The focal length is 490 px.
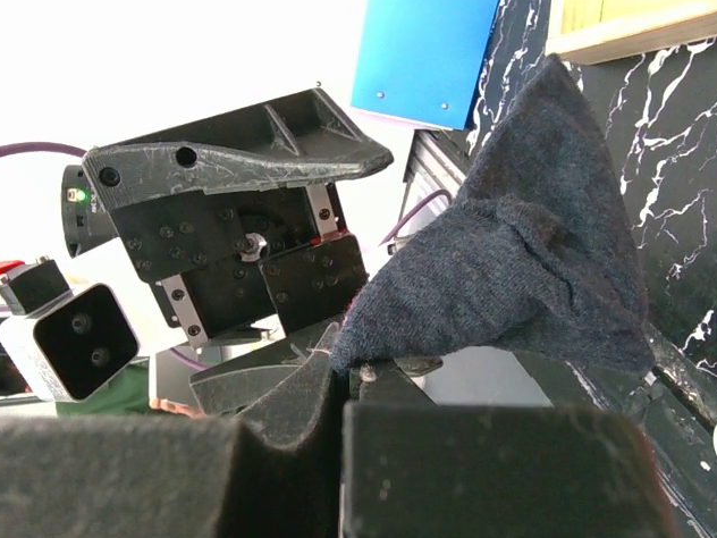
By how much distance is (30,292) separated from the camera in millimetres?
210

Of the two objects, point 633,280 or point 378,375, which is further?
point 633,280

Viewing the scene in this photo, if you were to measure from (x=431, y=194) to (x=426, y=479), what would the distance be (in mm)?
757

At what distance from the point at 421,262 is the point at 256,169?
75 mm

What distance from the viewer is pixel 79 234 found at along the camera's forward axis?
272 mm

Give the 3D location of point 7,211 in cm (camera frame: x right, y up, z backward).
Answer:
(-48.7, 7.9, -69.9)

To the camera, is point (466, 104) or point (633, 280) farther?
point (466, 104)

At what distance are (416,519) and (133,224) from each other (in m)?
0.211

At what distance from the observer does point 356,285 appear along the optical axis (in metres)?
0.256

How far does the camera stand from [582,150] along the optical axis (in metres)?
0.152

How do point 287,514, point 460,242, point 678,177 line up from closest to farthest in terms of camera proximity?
point 287,514 < point 460,242 < point 678,177

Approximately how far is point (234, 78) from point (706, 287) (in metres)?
0.606

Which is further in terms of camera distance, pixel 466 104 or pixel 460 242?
pixel 466 104

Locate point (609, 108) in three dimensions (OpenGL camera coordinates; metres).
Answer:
(0.233, 0.148, -0.443)

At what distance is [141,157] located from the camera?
19.1 centimetres

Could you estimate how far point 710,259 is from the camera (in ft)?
1.176

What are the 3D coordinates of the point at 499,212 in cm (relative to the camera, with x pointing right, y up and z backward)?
(4.2, 1.7, -14.3)

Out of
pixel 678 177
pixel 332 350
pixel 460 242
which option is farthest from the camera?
pixel 678 177

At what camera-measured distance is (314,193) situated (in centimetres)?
24.1

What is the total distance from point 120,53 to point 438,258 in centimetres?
65.5

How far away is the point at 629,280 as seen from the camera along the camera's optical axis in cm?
14.6

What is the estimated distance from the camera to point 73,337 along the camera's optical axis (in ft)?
0.712

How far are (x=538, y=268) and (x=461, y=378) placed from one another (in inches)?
23.88
